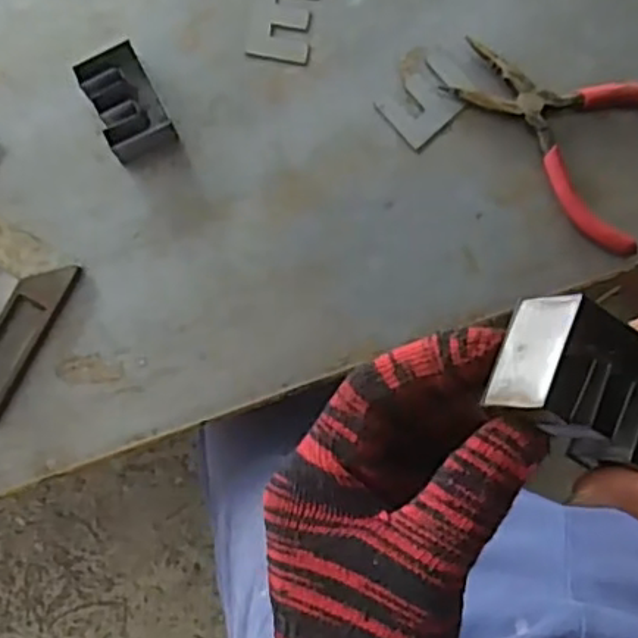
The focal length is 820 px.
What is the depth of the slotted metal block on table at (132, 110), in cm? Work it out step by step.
Opposite edges: (99, 53), (150, 154)
Physical size ≈ 6.6 cm
Apparent size = √((150 − 99)² + (154 − 53)²) = 113 px
Depth = focal length × physical size / apparent size = 820 × 6.6 / 113 = 47.9 cm
